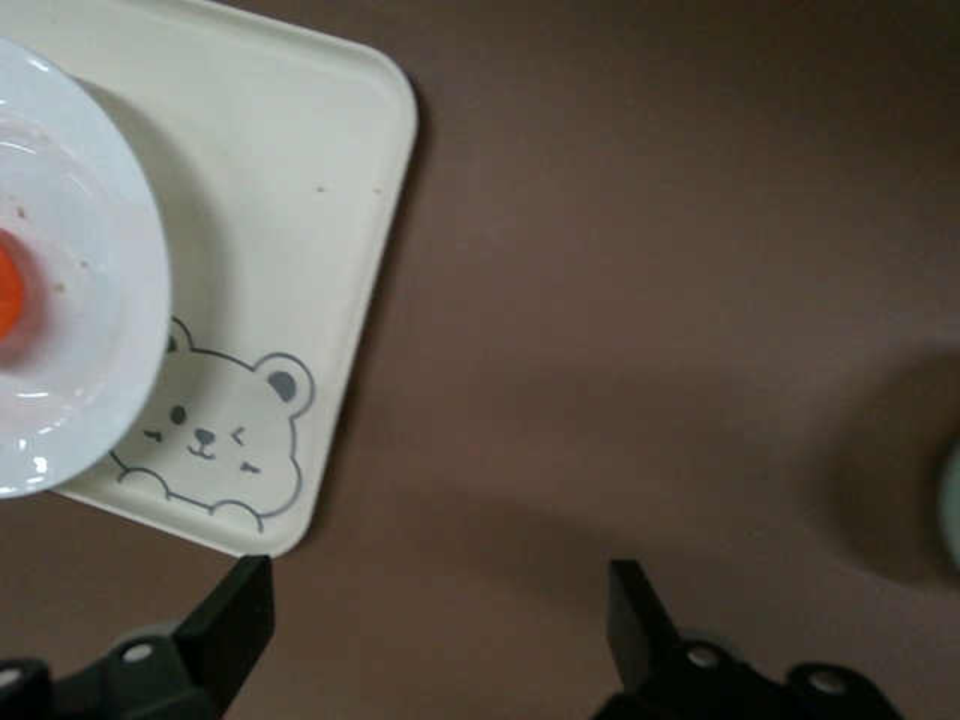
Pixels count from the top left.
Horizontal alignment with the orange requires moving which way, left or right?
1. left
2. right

1.

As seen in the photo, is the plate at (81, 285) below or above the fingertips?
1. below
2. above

2.

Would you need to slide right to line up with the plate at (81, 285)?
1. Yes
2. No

2.

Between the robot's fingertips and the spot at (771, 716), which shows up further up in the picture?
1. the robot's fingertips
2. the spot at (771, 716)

1.

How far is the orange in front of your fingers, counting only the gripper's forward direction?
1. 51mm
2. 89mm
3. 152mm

3.

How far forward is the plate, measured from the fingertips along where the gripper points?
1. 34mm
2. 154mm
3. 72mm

2.

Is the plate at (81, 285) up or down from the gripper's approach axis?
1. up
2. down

1.

